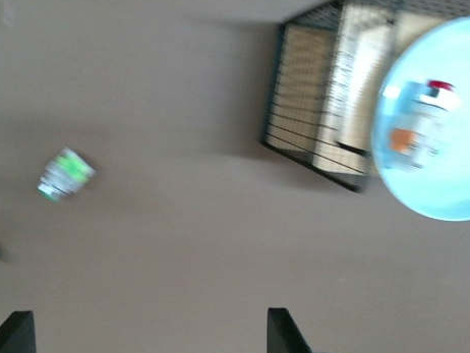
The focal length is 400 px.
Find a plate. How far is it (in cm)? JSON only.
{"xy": [449, 175], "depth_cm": 38.3}
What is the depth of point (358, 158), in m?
0.373
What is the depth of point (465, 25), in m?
0.339
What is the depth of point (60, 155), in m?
0.507
